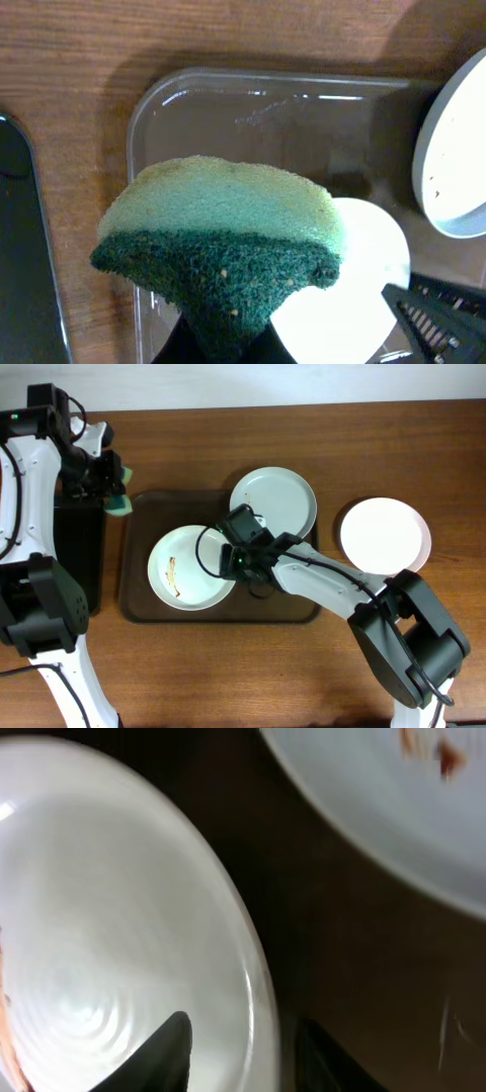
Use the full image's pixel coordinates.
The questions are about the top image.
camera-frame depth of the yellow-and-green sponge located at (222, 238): 7 centimeters
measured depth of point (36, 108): 19 centimeters
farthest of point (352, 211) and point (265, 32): point (352, 211)
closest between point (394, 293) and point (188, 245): point (188, 245)
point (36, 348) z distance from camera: 22 centimeters
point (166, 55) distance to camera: 21 centimeters
